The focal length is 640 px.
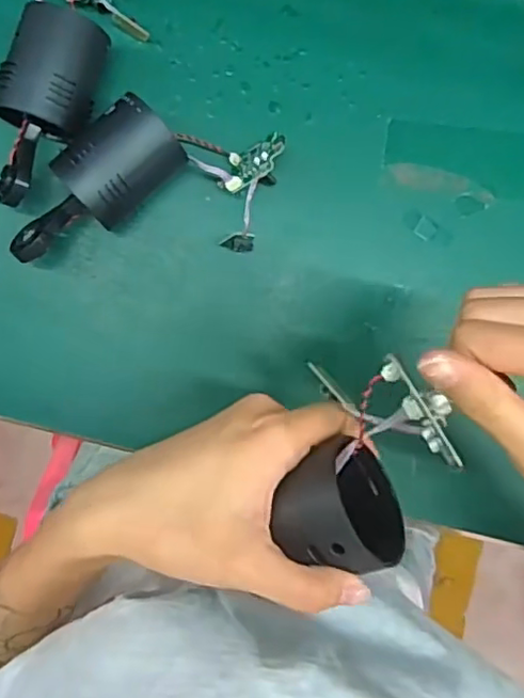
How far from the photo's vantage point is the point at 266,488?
27.6cm

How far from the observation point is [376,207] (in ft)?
1.353

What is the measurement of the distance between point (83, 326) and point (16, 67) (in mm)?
164

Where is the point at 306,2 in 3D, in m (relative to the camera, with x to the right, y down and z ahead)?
(0.030, -0.227, 0.401)

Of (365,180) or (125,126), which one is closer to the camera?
(125,126)

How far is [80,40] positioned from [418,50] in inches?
8.59

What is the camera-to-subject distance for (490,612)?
1218 mm

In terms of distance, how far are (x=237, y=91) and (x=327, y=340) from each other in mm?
174

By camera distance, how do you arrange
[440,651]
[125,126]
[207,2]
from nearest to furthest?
[440,651] → [125,126] → [207,2]

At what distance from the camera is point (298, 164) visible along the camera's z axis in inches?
15.95

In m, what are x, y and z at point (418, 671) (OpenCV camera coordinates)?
(0.064, 0.133, 0.293)

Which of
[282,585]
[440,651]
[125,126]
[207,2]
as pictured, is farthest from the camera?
[207,2]

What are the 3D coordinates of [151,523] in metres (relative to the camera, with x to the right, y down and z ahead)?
(-0.046, 0.070, 0.266)

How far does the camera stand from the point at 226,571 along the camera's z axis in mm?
261

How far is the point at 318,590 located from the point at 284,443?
0.186ft

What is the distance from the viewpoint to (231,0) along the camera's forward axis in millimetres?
400

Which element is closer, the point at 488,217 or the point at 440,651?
the point at 440,651

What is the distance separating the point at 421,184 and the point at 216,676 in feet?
1.001

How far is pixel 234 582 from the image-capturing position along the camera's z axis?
260 mm

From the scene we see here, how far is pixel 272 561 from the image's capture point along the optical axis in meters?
0.263

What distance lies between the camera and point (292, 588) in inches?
10.13

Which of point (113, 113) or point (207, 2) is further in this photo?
point (207, 2)

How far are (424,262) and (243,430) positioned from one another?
198 millimetres
